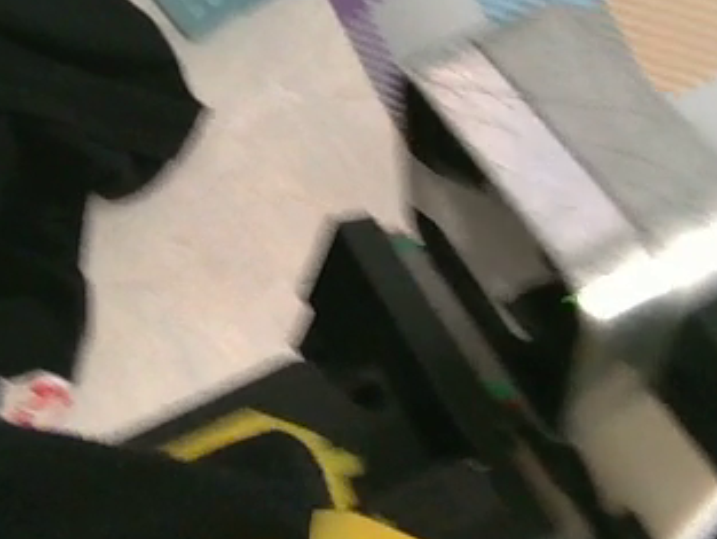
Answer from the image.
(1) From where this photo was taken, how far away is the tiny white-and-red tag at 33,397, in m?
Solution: approximately 0.364m
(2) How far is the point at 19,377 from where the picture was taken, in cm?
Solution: approximately 35.9cm
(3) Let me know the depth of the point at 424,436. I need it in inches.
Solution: approximately 5.9in
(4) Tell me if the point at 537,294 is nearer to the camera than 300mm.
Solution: yes
